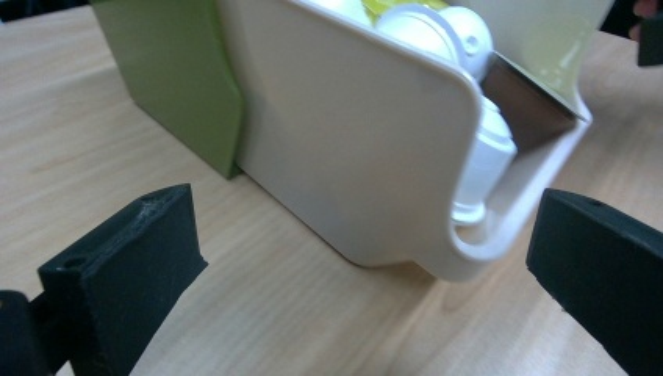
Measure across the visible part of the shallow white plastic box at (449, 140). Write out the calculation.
Actual size ~ 15.9 cm
Opposite edges: (243, 140), (579, 140)
Size in pixels = 579 - 243 = 336 px
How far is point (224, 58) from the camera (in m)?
0.137
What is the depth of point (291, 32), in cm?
10.7
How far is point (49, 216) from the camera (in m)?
0.181
